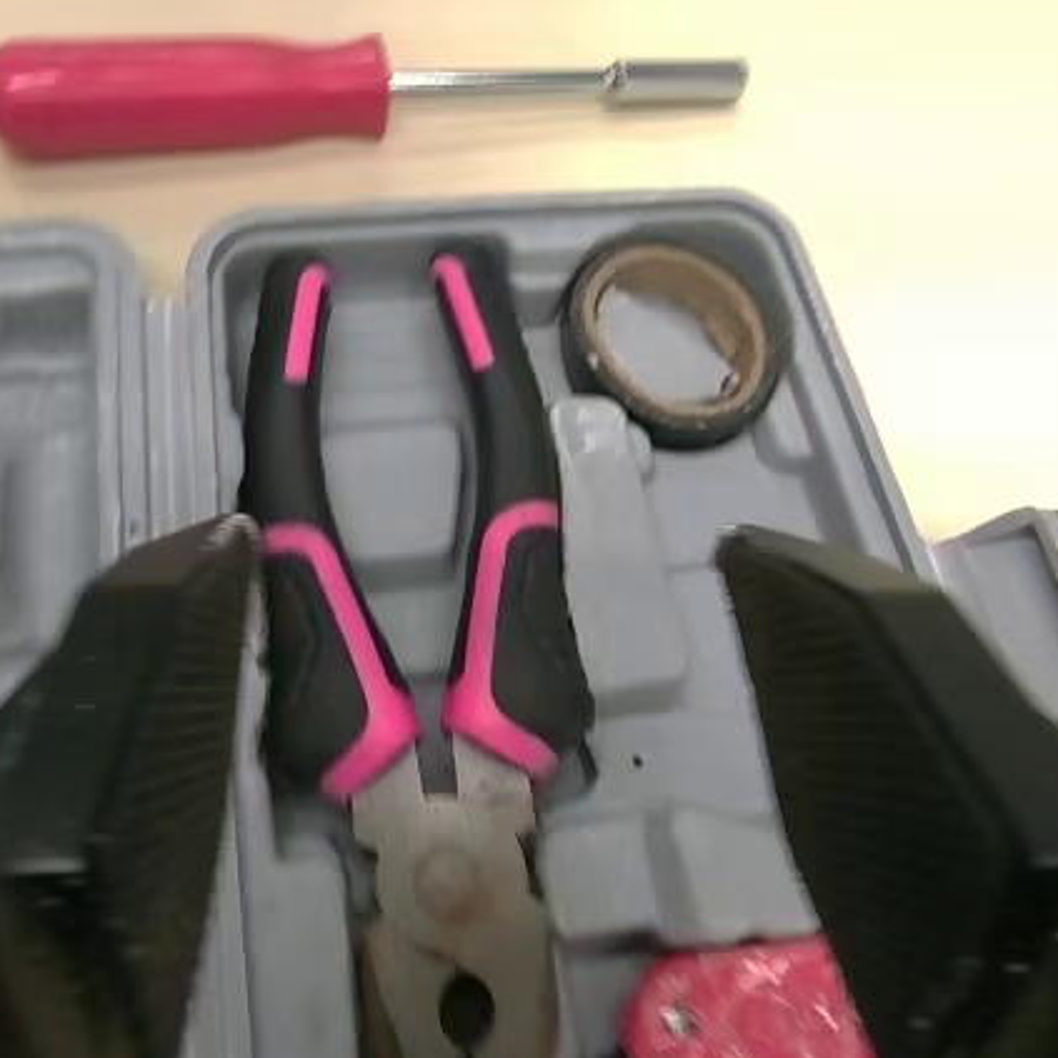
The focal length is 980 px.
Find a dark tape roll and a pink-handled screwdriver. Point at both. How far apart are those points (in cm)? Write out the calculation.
Dark tape roll: at (746, 321), depth ~ 19.2 cm
Pink-handled screwdriver: at (61, 98), depth ~ 20.2 cm
Gap in the image plane ~ 14.7 cm
Depth gap = 20.2 - 19.2 = 1.0 cm
Straight-line distance = sqrt(gap in the image plane**2 + depth gap**2) = sqrt(14.7**2 + 1.0**2) = 14.7 cm
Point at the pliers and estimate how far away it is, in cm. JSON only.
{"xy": [456, 941], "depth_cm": 13.7}
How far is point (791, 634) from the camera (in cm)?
8.7
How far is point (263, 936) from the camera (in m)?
0.136
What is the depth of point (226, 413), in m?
0.172
